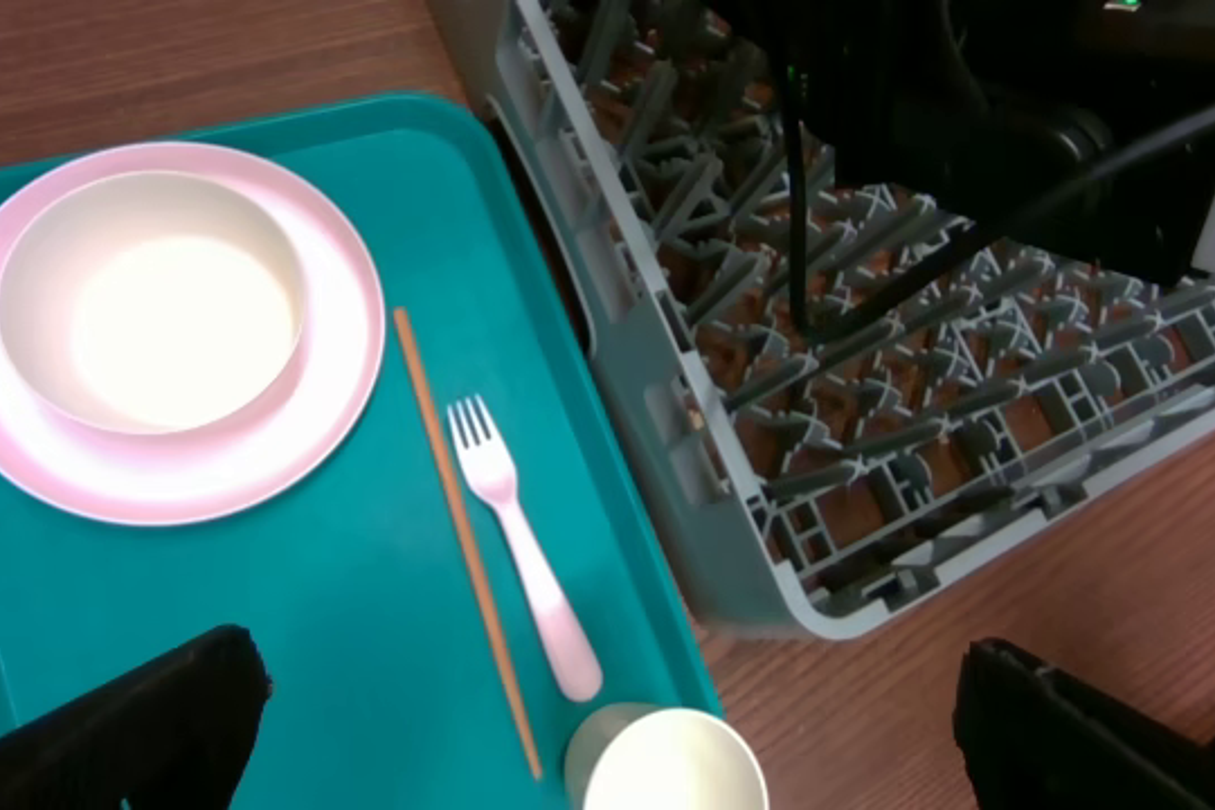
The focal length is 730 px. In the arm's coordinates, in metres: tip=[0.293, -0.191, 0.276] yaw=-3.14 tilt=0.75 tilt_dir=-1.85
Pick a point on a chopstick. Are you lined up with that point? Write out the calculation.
Chopstick: at (401, 316)
Spot straight below the gripper: (463, 614)
Gap right in the picture ≈ -0.041 m
Gap up in the picture ≈ 0.148 m
Picture right, in the arm's axes = (cos(yaw), sin(yaw)) = (cos(-3.14), sin(-3.14)) = (-1.000, -0.002)
Picture up, in the arm's axes = (-sin(yaw), cos(yaw)) = (0.002, -1.000)
Move = gap right × picture right + gap up × picture up = -0.041 × (-1.000, -0.002) + 0.148 × (0.002, -1.000) = (0.041, -0.148) m
New position = tip + move = (0.293, -0.191) + (0.041, -0.148) = (0.334, -0.339) m
Length of the move = √(0.041² + (-0.148)²) = 0.154 m
Lined up (within 0.02 m)? 0.154 ≥ 0.02, so no
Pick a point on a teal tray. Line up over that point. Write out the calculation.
Teal tray: at (61, 595)
Spot straight below the gripper: (463, 614)
Gap right in the picture ≈ -0.175 m
Gap up in the picture ≈ 0.006 m
Picture right, in the arm's axes = (cos(yaw), sin(yaw)) = (cos(-3.14), sin(-3.14)) = (-1.000, -0.002)
Picture up, in the arm's axes = (-sin(yaw), cos(yaw)) = (0.002, -1.000)
Move = gap right × picture right + gap up × picture up = -0.175 × (-1.000, -0.002) + 0.006 × (0.002, -1.000) = (0.175, -0.006) m
New position = tip + move = (0.293, -0.191) + (0.175, -0.006) = (0.468, -0.197) m
Length of the move = √(0.175² + (-0.006)²) = 0.175 m
Lined up to begin with (within 0.02 m)? 0.175 ≥ 0.02, so no
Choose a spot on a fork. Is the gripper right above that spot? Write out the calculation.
Fork: at (487, 464)
Spot straight below the gripper: (463, 614)
Gap right in the picture ≈ 0.006 m
Gap up in the picture ≈ 0.073 m
Picture right, in the arm's axes = (cos(yaw), sin(yaw)) = (cos(-3.14), sin(-3.14)) = (-1.000, -0.002)
Picture up, in the arm's axes = (-sin(yaw), cos(yaw)) = (0.002, -1.000)
Move = gap right × picture right + gap up × picture up = 0.006 × (-1.000, -0.002) + 0.073 × (0.002, -1.000) = (-0.006, -0.073) m
New position = tip + move = (0.293, -0.191) + (-0.006, -0.073) = (0.287, -0.264) m
Length of the move = √((-0.006)² + (-0.073)²) = 0.073 m
Lined up (within 0.02 m)? 0.073 ≥ 0.02, so no
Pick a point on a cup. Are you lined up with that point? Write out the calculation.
Cup: at (658, 757)
Spot straight below the gripper: (463, 614)
Gap right in the picture ≈ 0.072 m
Gap up in the picture ≈ -0.051 m
Picture right, in the arm's axes = (cos(yaw), sin(yaw)) = (cos(-3.14), sin(-3.14)) = (-1.000, -0.002)
Picture up, in the arm's axes = (-sin(yaw), cos(yaw)) = (0.002, -1.000)
Move = gap right × picture right + gap up × picture up = 0.072 × (-1.000, -0.002) + (-0.051) × (0.002, -1.000) = (-0.072, 0.051) m
New position = tip + move = (0.293, -0.191) + (-0.072, 0.051) = (0.221, -0.140) m
Length of the move = √((-0.072)² + 0.051²) = 0.088 m
Lined up (within 0.02 m)? 0.088 ≥ 0.02, so no
